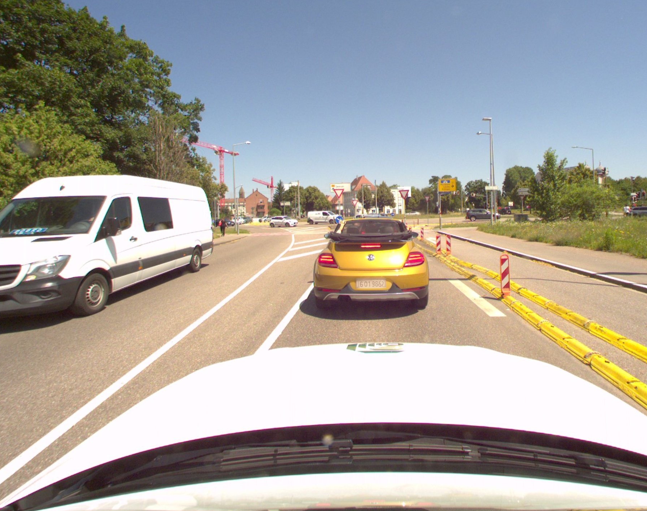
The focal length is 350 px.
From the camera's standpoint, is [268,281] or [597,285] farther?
[268,281]

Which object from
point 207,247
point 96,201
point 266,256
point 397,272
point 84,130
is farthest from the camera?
point 84,130

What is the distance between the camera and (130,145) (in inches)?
871

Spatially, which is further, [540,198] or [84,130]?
[540,198]

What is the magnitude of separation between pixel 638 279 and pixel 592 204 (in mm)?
24181

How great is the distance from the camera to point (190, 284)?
905 cm

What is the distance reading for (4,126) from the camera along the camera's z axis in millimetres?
16063

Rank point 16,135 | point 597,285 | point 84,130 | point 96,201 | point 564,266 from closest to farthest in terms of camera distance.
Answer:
point 597,285 < point 96,201 < point 564,266 < point 16,135 < point 84,130

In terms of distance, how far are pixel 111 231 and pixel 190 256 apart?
3315 millimetres

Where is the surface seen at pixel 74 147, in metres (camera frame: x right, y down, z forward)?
(-11.33, -5.02, 17.40)

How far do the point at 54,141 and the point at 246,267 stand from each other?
37.8 ft

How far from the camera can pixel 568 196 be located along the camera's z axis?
25.1 m

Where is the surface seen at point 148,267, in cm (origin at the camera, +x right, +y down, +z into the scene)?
(-372, 19, 829)

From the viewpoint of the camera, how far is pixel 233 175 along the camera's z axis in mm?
39597

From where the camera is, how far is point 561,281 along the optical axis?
6.89m

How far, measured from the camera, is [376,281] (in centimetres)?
492

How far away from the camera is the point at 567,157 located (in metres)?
24.3

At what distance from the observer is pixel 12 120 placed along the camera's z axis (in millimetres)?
15952

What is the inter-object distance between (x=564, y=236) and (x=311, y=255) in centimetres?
971

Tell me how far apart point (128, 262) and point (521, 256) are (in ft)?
35.8

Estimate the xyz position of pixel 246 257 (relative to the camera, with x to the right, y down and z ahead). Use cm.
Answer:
(-290, 1, 1434)

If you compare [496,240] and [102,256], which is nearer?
[102,256]

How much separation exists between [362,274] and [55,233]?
18.7 feet
